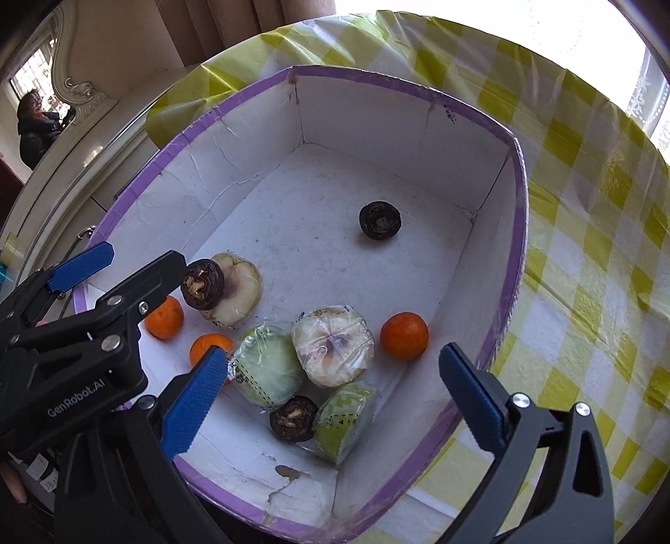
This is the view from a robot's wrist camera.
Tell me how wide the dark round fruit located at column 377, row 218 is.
about 0.040 m
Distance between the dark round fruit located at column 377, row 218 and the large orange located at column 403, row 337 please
about 0.111 m
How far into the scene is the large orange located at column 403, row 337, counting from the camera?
about 0.184 m
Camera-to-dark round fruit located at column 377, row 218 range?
about 0.233 m
